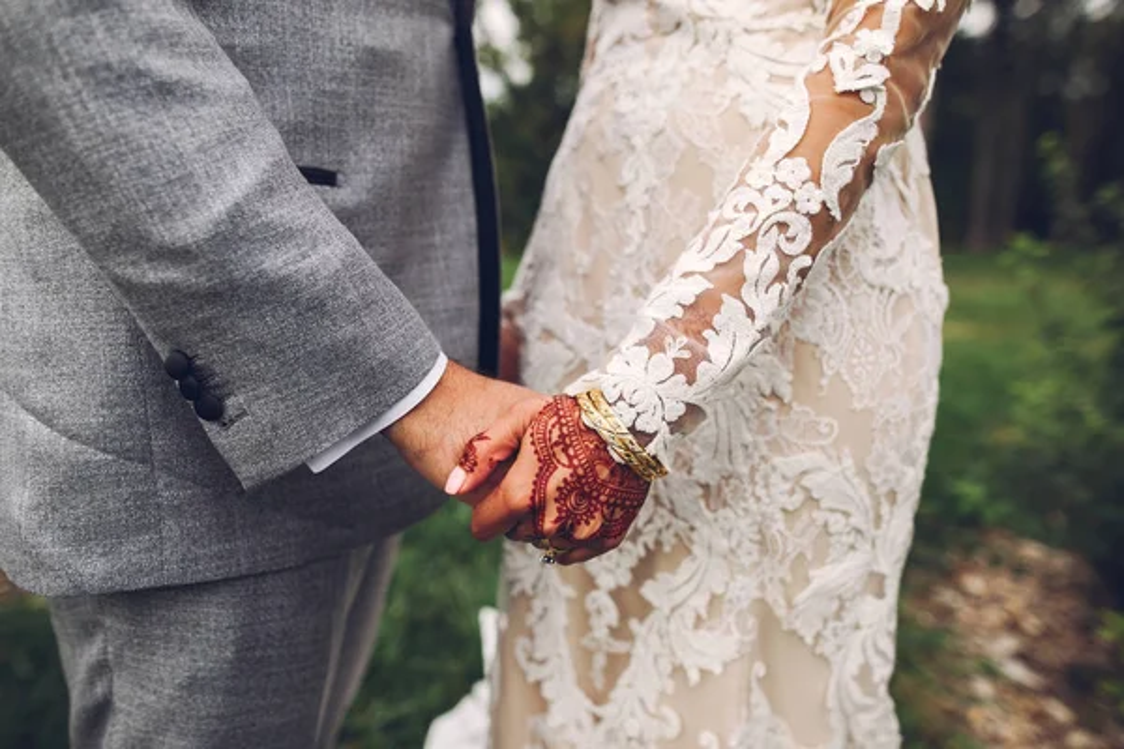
how long is the gold bracelet seen at x=617, y=435
No need to be exact.
=> Approximately 63 millimeters
